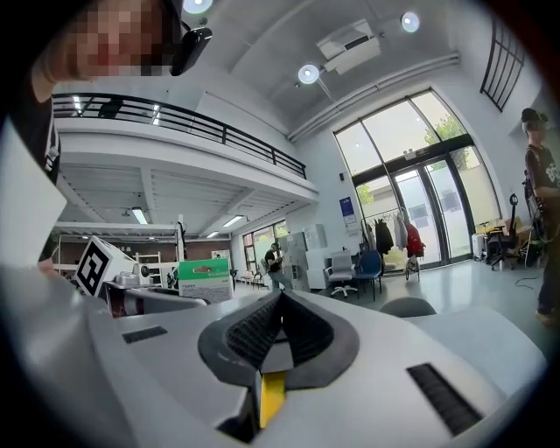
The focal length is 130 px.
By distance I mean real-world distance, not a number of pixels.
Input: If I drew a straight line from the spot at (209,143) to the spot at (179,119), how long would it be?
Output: Roughly 1.10 meters in a straight line.
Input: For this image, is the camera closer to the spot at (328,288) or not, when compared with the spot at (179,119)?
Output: No.
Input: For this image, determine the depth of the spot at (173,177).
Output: The camera is 1.96 meters from the spot at (173,177).
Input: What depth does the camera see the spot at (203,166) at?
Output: About 1.65 meters.
